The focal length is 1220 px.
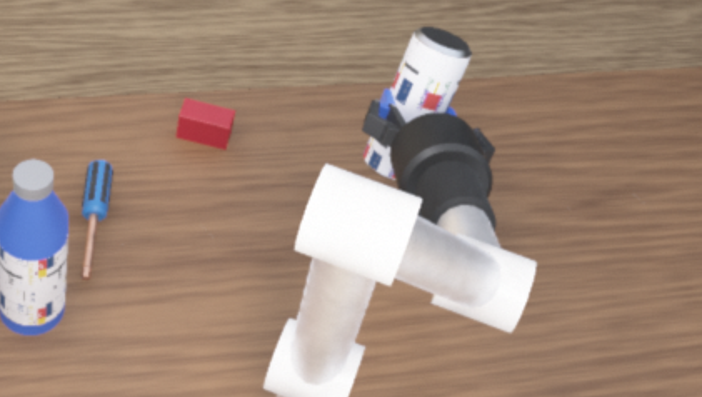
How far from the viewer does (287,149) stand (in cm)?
121.2

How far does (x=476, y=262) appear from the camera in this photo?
0.781 m

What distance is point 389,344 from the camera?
1.089 m

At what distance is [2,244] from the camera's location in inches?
36.95

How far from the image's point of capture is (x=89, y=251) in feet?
3.500

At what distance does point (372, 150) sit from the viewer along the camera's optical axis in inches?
42.79

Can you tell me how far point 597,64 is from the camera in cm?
280.2

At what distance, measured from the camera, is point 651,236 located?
1.234 metres

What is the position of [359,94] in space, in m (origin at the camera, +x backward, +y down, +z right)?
(-1.281, -0.110, 0.009)

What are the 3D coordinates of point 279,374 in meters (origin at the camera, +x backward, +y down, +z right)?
(-0.838, 0.119, -0.049)

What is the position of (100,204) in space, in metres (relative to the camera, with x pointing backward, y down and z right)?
(-1.094, 0.005, -0.226)

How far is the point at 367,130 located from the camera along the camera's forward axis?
1.009m
